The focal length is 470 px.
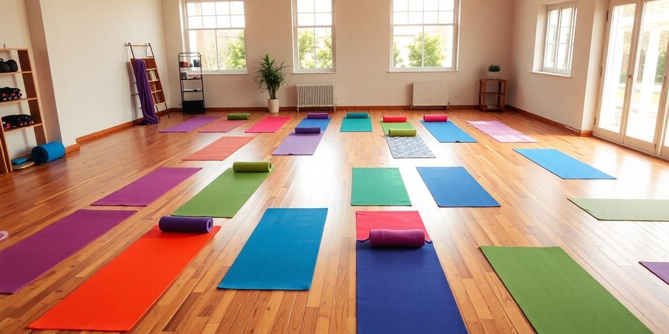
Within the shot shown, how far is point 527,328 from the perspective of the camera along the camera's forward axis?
2.22 metres

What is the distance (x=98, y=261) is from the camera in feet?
9.95

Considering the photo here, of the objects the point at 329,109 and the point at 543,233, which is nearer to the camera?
the point at 543,233

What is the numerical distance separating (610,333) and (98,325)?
2445 millimetres

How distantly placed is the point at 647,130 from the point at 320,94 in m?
5.89

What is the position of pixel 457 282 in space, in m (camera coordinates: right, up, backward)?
(0.71, -0.66, -2.67)

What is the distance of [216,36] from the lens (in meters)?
9.80

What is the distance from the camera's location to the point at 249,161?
18.0ft

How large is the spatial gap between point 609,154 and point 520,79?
3.71m

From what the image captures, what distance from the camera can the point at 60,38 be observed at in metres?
6.33

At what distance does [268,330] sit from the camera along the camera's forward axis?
226 cm

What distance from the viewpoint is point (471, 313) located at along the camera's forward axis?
7.72ft

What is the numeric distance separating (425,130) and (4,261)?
589 centimetres

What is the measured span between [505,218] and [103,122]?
6.41 m

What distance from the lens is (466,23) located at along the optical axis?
30.7 ft

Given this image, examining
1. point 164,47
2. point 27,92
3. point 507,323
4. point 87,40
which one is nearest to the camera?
point 507,323

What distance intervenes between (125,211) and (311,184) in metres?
1.71

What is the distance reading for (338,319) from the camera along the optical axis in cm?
233

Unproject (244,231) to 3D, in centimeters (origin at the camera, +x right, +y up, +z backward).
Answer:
(-67, -48, -347)

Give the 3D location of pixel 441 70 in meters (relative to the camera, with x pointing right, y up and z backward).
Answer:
(2.24, 2.02, -9.70)

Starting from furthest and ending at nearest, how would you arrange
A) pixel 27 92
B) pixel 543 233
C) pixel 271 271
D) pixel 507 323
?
pixel 27 92, pixel 543 233, pixel 271 271, pixel 507 323

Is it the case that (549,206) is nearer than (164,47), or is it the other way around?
(549,206)

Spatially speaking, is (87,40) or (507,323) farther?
(87,40)
